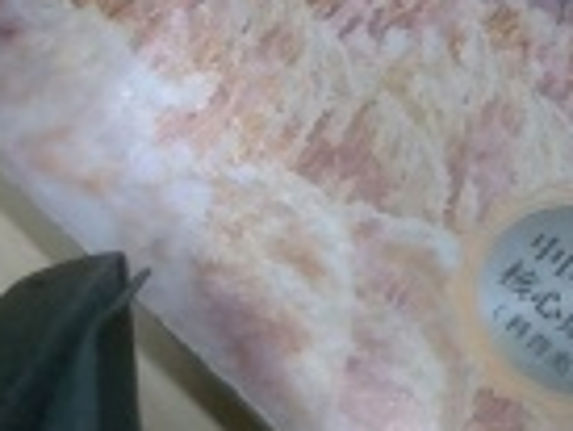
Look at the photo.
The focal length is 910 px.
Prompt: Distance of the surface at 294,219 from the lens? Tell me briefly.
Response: 11.0 centimeters or so.

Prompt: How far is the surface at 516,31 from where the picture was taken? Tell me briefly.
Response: 11.9 centimeters or so.

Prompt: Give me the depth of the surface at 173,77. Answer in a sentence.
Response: The depth is 12.0 centimeters.

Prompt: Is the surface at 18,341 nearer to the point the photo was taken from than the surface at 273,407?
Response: Yes

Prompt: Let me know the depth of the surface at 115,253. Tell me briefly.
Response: Somewhere near 10.5 centimeters.

